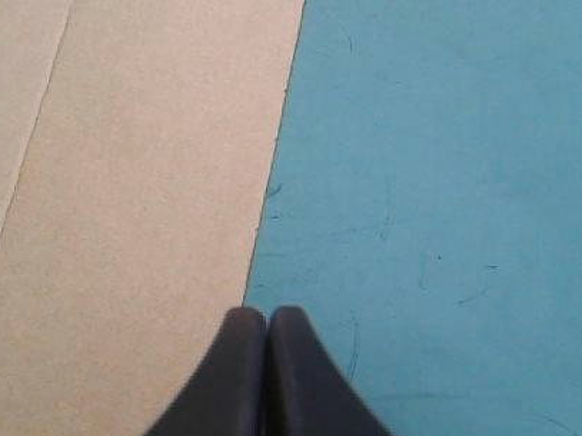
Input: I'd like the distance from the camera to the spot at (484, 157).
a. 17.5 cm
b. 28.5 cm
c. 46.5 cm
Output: b
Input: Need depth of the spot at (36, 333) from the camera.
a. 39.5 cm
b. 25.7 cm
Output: b
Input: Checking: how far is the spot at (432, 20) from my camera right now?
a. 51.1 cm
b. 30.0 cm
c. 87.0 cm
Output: b
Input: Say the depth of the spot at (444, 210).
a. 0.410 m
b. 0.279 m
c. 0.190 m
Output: b
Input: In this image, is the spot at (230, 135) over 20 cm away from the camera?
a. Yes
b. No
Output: a
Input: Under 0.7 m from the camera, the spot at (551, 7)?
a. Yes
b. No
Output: a
